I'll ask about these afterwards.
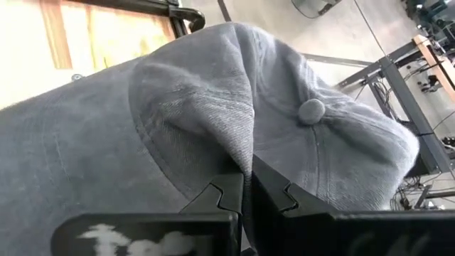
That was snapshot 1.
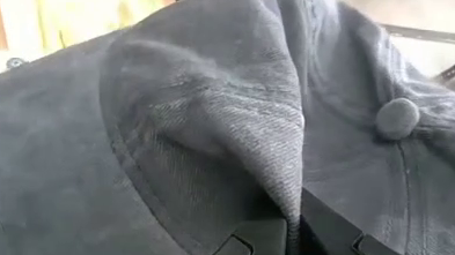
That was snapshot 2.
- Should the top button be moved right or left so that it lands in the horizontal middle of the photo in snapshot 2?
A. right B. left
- B. left
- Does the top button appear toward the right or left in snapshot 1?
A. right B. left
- A. right
